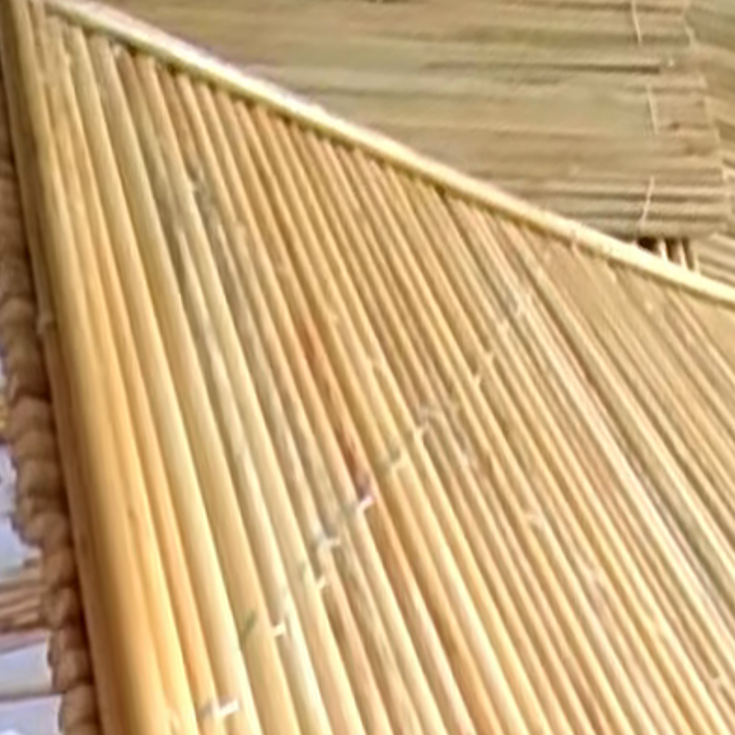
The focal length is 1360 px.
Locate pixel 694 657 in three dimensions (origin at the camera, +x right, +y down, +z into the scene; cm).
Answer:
(7.3, 6.5, 29.8)

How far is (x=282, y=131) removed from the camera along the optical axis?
1.305ft

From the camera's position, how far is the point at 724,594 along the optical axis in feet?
1.076

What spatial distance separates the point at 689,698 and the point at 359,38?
737 millimetres

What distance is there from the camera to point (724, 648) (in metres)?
0.308

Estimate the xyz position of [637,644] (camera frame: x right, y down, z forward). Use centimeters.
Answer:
(5.8, 6.0, 29.0)

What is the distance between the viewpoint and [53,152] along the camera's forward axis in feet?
0.964

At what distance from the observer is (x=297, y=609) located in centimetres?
23.9

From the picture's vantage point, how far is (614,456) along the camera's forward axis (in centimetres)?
35.7

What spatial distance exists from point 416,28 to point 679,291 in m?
0.522

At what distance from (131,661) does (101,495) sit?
35 millimetres

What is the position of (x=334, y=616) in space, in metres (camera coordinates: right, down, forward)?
(-0.005, 0.044, 0.244)

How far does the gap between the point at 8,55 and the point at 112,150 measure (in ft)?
0.115

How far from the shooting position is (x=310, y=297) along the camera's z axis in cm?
32.7

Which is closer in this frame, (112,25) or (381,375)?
(381,375)

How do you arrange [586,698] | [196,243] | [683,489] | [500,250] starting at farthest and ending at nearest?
1. [500,250]
2. [683,489]
3. [196,243]
4. [586,698]

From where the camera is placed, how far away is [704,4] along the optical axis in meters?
1.017

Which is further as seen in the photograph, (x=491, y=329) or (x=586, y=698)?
(x=491, y=329)

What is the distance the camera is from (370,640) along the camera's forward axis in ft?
0.796

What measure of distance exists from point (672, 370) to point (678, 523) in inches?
3.75

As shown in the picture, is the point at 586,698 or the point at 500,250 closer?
the point at 586,698

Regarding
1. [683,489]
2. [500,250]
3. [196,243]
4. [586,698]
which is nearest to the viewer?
[586,698]

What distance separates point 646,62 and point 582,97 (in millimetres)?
64
